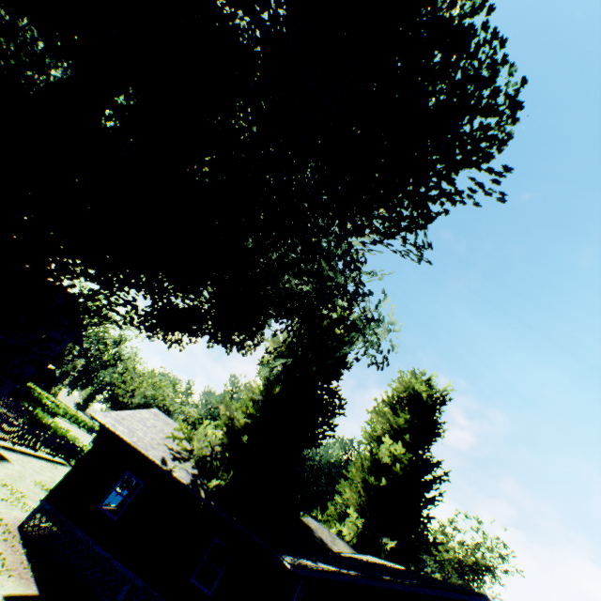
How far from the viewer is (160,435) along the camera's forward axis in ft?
53.4

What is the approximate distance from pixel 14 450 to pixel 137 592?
1700 centimetres

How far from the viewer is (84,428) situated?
7750 centimetres

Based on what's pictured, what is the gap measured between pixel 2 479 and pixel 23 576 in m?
8.55

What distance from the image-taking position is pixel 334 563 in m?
10.7

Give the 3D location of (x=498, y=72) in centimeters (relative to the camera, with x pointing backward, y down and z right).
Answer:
(-1041, -789, 685)

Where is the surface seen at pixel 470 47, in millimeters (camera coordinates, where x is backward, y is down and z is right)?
(-10797, -9093, 6090)

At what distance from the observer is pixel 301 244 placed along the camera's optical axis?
1055 cm

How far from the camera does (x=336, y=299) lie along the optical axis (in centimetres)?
1989

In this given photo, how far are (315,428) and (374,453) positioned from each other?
10.5 meters

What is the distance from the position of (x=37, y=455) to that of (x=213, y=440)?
1918cm

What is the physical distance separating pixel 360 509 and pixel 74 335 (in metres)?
29.2

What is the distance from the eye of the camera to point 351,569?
9898 mm

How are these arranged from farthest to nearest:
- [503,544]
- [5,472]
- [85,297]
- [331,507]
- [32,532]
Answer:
1. [503,544]
2. [331,507]
3. [5,472]
4. [32,532]
5. [85,297]

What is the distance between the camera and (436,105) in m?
11.9

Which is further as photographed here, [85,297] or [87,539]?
[87,539]

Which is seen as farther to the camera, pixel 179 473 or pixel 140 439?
pixel 140 439

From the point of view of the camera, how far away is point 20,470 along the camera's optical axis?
1852 centimetres

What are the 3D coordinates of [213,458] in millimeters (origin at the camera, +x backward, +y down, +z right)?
(-15594, 8211, -4508)

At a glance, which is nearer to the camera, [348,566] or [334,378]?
[348,566]

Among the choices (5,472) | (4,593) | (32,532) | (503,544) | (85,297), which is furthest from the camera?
(503,544)

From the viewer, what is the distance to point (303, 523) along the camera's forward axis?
55.1ft

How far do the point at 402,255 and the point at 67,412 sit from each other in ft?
277
